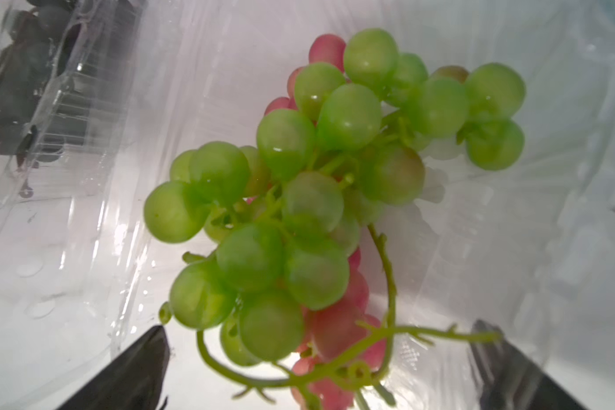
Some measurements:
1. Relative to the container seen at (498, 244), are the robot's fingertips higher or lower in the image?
lower
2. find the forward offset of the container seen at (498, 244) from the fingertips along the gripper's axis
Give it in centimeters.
3.7 centimeters
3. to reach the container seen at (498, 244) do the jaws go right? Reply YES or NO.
YES
